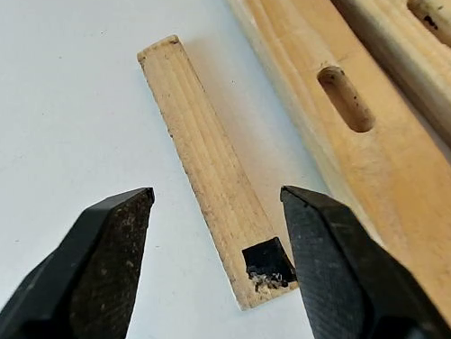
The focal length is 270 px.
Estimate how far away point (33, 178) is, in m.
0.157
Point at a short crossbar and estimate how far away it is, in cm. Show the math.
Position in the image: (199, 155)
Endpoints: (168, 38), (273, 297)
Apparent size = sqrt((273 - 168)^2 + (297 - 38)^2) = 279 px
Physical size: about 14.1 cm
Distance from the camera = focal length * physical size / apparent size = 270 * 14.1 / 279 = 13.6 cm
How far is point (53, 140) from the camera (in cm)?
16.3
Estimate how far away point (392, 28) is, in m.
0.126
